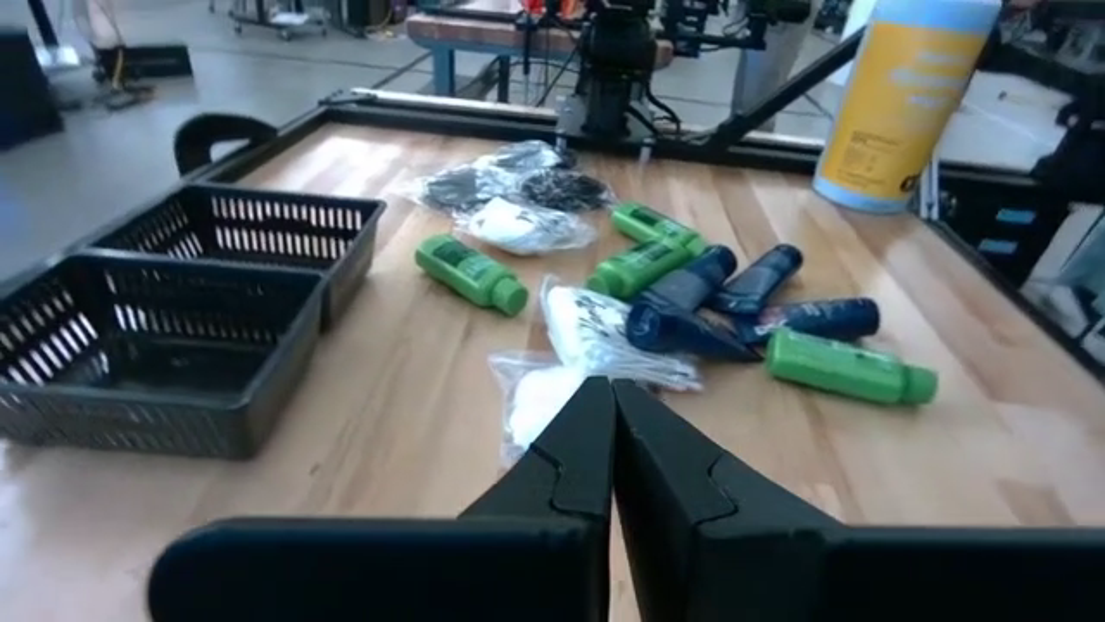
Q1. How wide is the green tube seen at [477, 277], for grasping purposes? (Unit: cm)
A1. 3.5 centimetres

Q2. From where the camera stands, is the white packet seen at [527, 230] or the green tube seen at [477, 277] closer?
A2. The green tube

